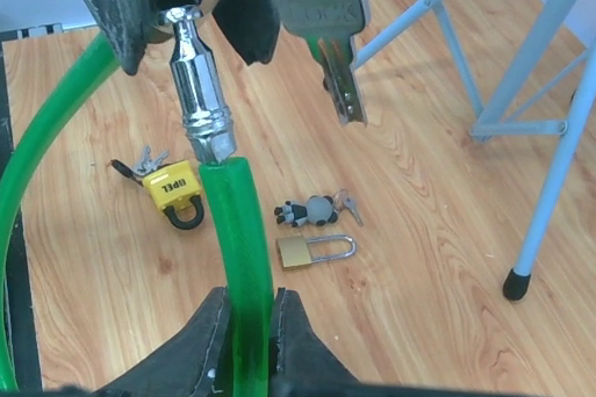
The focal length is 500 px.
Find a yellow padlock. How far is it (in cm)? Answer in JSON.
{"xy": [171, 185], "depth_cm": 45.6}
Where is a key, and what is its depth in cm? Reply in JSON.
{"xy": [321, 7], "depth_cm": 8.8}
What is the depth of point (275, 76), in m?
0.578
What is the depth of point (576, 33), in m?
0.652
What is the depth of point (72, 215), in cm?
46.6
